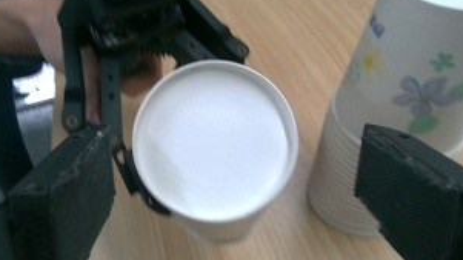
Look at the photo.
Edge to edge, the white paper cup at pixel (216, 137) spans 0.058 metres.
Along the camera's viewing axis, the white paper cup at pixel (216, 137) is 0.123 metres out.
